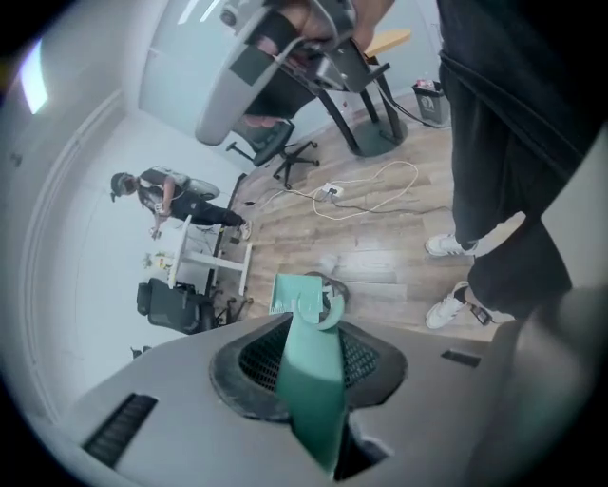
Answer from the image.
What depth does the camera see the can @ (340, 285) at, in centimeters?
approx. 83 centimeters
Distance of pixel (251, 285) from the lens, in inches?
approx. 57 inches
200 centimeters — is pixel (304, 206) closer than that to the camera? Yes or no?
yes
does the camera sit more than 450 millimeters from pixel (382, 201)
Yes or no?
yes
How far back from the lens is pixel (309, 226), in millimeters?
approx. 1202 millimeters
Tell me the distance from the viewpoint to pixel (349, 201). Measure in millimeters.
approx. 1049 millimeters
